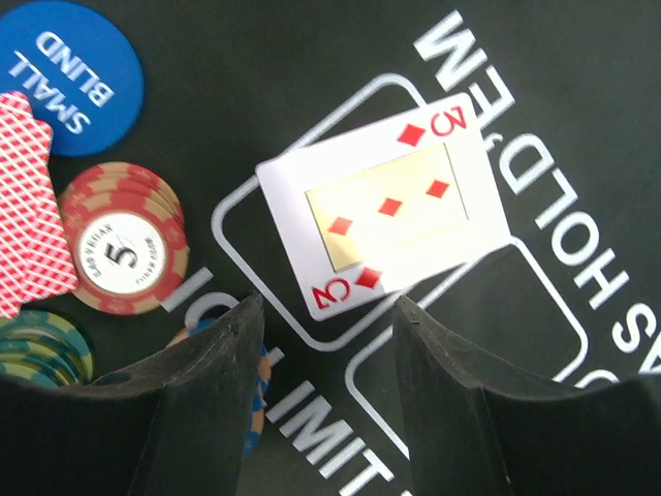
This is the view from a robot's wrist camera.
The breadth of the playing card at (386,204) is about 8.8 cm.
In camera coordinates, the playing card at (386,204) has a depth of 15.7 cm.
